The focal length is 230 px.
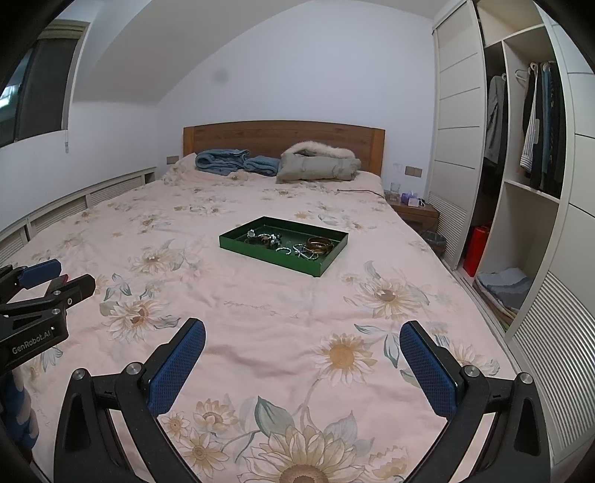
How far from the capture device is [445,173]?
151.7 centimetres

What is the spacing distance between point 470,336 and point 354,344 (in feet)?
0.761

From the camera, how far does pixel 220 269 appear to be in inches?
19.64

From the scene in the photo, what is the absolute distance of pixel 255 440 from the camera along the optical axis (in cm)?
18.8

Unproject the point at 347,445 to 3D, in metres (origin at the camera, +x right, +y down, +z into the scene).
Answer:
(0.049, 0.214, 0.184)

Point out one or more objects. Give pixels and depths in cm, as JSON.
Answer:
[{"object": "wooden headboard", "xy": [283, 136], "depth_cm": 177.5}, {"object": "tray", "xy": [260, 255], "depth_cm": 54.8}]

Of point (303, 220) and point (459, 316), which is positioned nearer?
point (459, 316)

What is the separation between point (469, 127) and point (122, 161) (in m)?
2.886

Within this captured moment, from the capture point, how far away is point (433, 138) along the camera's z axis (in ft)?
5.393

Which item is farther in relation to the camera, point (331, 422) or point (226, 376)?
point (226, 376)

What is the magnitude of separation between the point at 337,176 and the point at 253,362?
1.346 metres

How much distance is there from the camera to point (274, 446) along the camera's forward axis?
184mm

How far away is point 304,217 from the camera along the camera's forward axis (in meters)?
0.859

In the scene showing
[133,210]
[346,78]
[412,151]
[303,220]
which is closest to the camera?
[303,220]

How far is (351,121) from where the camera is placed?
1.691 m

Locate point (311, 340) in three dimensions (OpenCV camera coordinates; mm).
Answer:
(14, 133, 331)

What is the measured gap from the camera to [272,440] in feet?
0.623

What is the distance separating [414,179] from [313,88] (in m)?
1.220
